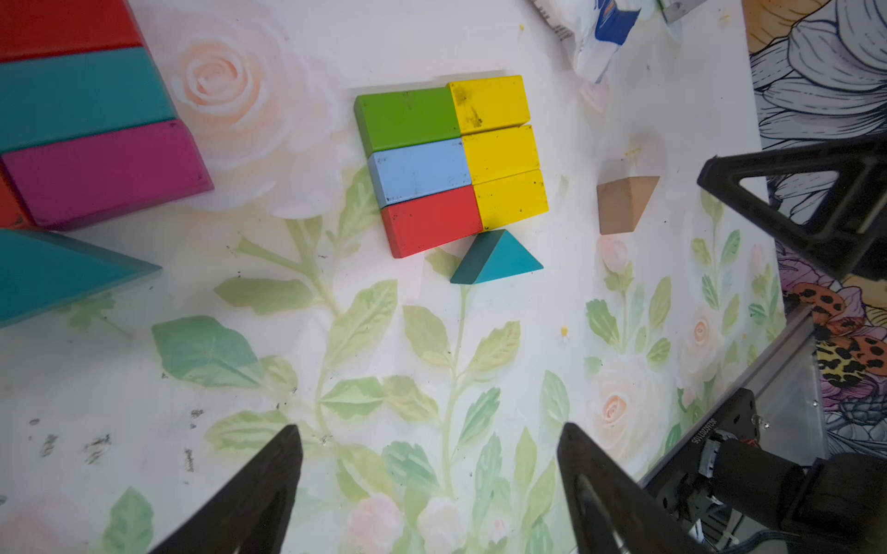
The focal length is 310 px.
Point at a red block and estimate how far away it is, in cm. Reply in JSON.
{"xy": [431, 220], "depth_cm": 19.2}
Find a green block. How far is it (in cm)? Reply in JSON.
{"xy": [409, 117], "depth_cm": 18.7}
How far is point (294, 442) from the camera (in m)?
0.09
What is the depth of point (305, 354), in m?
0.18
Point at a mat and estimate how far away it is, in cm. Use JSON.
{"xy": [384, 360], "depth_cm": 19.5}
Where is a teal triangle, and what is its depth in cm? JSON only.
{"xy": [496, 262], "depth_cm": 19.5}
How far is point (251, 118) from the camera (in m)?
0.17
